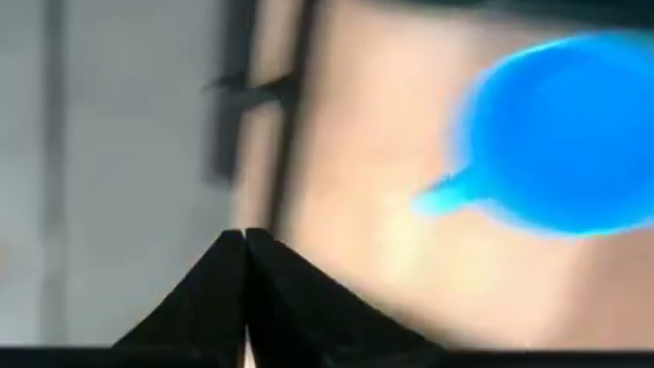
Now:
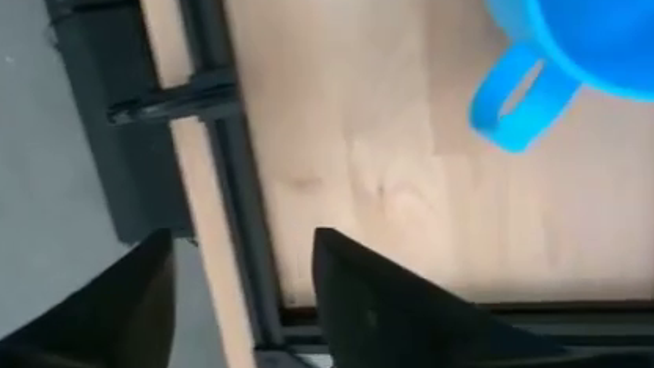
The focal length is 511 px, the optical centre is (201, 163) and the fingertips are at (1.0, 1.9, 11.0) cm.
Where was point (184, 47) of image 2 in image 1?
[280, 60]
